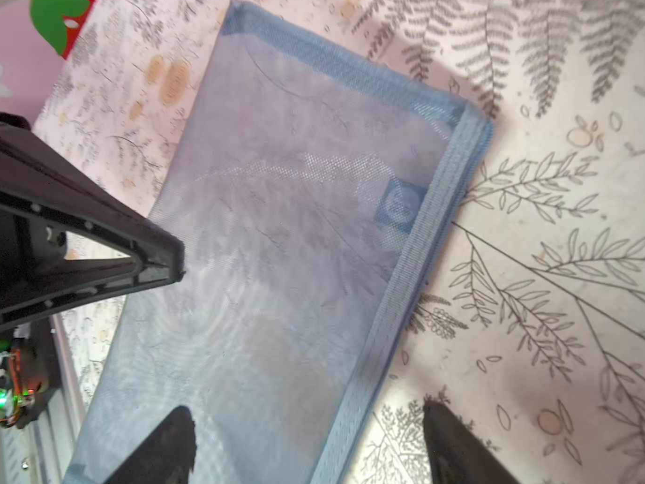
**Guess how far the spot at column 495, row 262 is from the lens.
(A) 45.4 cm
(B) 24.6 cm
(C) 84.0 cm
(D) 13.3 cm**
(D) 13.3 cm

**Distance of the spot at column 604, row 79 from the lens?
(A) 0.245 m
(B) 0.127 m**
(B) 0.127 m

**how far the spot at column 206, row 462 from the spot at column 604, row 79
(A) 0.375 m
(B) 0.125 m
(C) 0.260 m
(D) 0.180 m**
(C) 0.260 m

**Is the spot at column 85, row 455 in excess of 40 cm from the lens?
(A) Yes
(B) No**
(B) No

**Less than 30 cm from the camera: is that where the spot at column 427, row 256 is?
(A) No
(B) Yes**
(B) Yes

